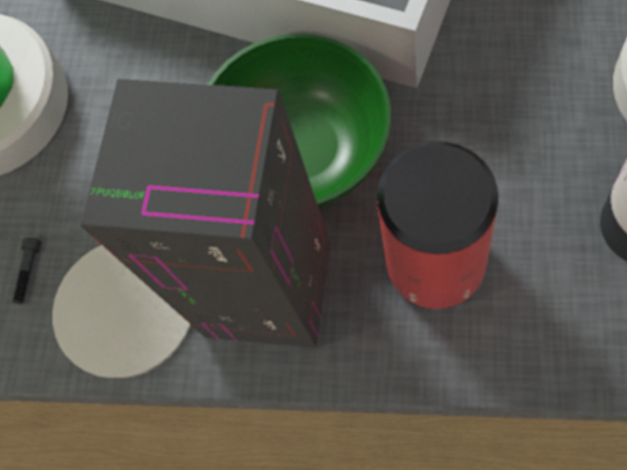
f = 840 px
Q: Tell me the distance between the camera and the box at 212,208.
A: That's 36.2 cm.
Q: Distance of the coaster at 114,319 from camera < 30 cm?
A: no
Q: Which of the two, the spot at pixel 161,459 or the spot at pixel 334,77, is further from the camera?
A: Farther: the spot at pixel 161,459
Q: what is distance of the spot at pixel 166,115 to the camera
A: About 38.0 cm from the camera.
